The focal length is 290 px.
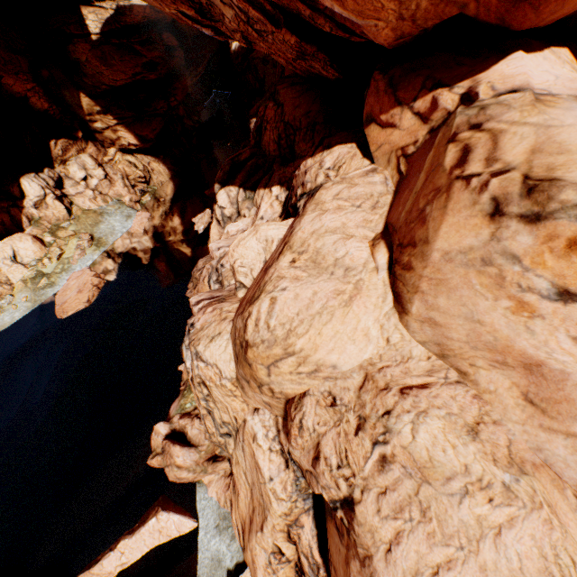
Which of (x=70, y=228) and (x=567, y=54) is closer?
(x=567, y=54)

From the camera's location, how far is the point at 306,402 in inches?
249

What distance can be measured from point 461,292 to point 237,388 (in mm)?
6419

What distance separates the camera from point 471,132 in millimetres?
6023

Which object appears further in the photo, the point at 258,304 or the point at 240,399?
the point at 240,399

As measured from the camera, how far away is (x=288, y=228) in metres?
9.72

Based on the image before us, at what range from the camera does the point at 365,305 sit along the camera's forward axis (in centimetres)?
677

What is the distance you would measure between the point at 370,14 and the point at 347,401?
8692 mm

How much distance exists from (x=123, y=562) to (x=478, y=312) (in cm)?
1540

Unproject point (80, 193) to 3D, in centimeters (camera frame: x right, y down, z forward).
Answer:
(-2115, -968, 2936)

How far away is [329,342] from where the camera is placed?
6531mm

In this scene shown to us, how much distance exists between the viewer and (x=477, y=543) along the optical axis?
4.00 m

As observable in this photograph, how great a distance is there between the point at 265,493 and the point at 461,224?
835 centimetres

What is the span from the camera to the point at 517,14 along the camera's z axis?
6508 mm

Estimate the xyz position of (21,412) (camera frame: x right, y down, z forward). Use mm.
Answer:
(-15882, 7365, 17141)

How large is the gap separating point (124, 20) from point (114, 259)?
21846mm

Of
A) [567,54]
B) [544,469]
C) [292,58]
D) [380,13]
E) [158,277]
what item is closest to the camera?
[544,469]

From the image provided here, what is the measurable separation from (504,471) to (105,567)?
14537mm

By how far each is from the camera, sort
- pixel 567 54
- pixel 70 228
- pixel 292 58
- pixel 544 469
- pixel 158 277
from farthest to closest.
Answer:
1. pixel 70 228
2. pixel 158 277
3. pixel 292 58
4. pixel 567 54
5. pixel 544 469

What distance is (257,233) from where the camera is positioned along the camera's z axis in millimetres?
10078

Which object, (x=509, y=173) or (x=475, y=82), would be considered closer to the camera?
(x=509, y=173)

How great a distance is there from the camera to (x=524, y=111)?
5699 millimetres

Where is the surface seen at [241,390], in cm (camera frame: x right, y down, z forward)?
(-140, 302, 851)
